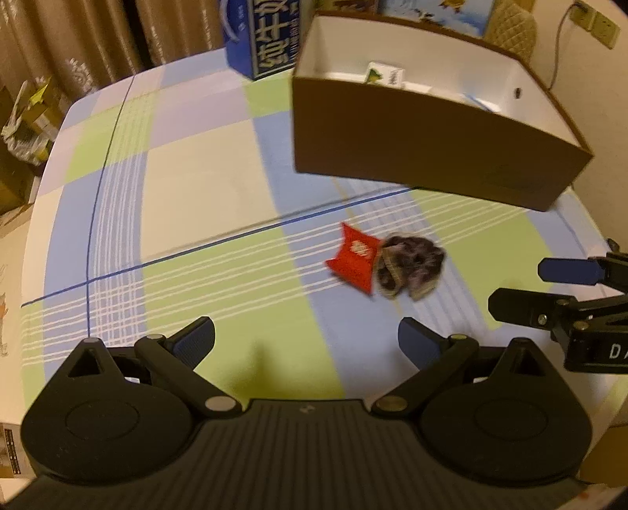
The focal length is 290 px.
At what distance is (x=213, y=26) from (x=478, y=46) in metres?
1.254

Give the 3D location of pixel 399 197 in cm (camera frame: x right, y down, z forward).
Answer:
(9.9, -5.5, 30.0)

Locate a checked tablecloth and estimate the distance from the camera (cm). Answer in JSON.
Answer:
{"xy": [188, 188], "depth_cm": 30.2}

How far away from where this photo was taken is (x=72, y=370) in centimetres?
6.2

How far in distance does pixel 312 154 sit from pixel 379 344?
0.621 feet

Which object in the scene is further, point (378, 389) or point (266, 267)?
point (266, 267)

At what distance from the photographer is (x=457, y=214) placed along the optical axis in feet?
0.958

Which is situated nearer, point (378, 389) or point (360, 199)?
point (378, 389)

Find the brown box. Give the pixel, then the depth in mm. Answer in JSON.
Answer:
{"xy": [424, 152], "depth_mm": 258}

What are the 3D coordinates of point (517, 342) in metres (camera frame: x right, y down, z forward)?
(0.072, 0.032, 0.077)

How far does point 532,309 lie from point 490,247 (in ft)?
0.536

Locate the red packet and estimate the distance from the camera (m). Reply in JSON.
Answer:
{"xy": [353, 256], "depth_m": 0.237}

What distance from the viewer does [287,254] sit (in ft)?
0.874

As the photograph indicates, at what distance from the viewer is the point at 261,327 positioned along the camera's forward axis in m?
0.233

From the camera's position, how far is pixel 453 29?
376 mm

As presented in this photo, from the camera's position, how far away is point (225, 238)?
0.273m

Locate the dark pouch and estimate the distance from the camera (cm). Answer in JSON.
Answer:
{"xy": [410, 266], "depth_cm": 22.9}

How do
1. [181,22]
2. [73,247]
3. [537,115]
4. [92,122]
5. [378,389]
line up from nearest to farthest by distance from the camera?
[378,389], [73,247], [537,115], [92,122], [181,22]

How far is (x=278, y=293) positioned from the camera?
24.8cm

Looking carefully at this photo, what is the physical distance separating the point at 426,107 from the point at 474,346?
20.4 centimetres

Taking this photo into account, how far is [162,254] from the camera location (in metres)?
0.264
